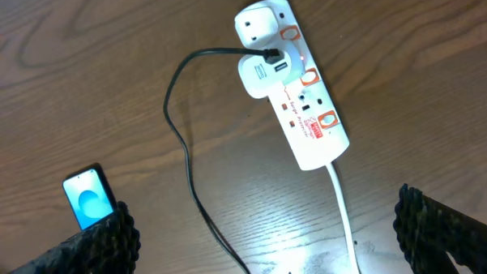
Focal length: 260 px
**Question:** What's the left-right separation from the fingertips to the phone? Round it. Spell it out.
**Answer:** twenty-six centimetres left

